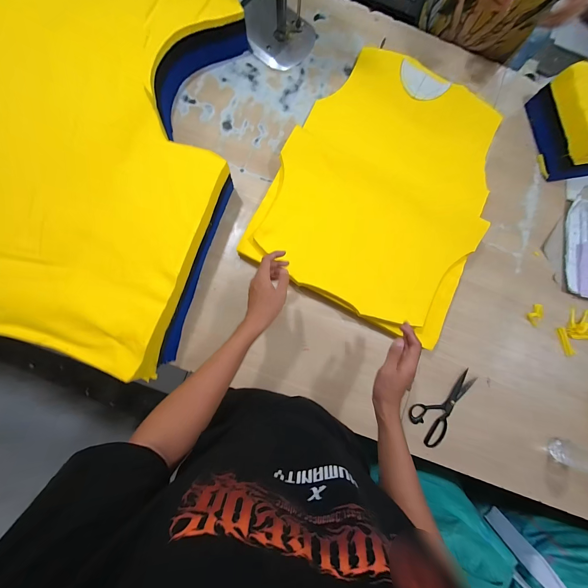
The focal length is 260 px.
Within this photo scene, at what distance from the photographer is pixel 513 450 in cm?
64.9

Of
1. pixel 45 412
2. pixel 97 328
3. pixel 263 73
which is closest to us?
pixel 97 328

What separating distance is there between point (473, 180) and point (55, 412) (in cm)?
178.8

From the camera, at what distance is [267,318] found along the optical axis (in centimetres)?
47.8

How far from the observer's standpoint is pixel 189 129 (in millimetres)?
698

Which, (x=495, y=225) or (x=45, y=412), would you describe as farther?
(x=45, y=412)

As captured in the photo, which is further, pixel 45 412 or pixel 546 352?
pixel 45 412

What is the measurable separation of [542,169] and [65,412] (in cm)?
200.8

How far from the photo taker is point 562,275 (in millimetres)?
739

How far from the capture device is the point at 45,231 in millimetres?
493

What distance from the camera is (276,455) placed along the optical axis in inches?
13.33

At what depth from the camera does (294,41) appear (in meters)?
0.74

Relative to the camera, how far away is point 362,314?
2.043 feet

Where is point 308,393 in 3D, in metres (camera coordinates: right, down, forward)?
(0.037, 0.251, 0.641)

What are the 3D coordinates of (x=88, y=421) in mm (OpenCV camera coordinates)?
(-897, 554, 1111)

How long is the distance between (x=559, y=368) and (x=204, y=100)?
1.20 metres

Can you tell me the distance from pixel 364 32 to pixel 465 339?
0.94 metres

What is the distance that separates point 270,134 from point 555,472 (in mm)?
1167

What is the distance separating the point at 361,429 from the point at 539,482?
19.28 inches

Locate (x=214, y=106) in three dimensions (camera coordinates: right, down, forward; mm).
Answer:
(-221, -521, 710)

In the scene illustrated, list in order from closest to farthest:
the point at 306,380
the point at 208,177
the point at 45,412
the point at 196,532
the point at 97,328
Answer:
the point at 196,532, the point at 97,328, the point at 208,177, the point at 306,380, the point at 45,412

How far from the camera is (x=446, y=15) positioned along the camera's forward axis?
2.470 ft

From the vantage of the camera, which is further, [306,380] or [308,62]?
[308,62]
